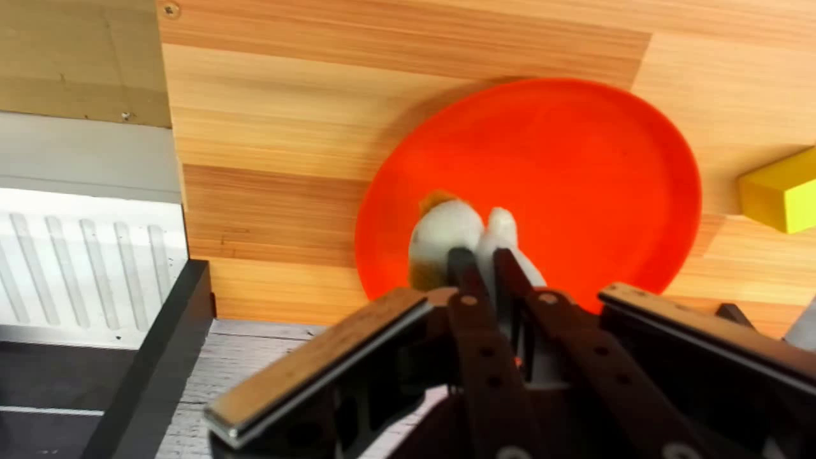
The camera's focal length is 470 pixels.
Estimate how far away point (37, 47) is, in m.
0.306
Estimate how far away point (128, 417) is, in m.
0.207
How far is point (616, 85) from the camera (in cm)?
23.3
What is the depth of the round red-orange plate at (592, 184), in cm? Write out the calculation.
Real size: about 18.0 cm
Opposite edges: (369, 183), (700, 202)
Size in the image = sqrt((700 - 369)^2 + (202 - 183)^2) = 332 px
Depth = focal length * real size / size in the image = 470 * 18.0 / 332 = 25.5 cm
